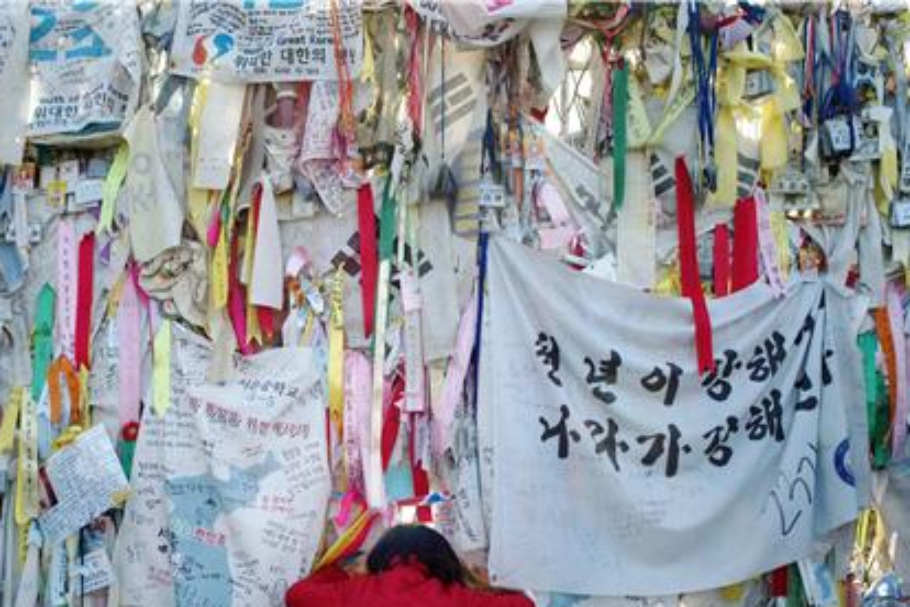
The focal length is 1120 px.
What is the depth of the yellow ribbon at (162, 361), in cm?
446.1
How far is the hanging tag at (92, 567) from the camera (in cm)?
444.5
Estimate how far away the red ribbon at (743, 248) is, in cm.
452.3
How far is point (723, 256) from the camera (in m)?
4.535
